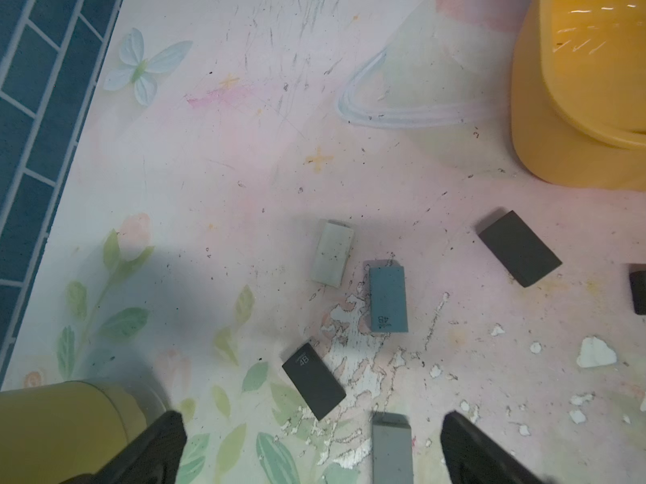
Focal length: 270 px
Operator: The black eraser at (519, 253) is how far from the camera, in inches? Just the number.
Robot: 7
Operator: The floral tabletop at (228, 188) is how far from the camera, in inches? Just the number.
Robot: 10
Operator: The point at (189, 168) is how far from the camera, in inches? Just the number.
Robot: 11
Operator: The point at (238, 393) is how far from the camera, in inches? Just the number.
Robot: 8
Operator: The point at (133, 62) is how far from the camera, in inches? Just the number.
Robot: 13
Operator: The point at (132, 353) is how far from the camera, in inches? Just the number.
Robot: 9
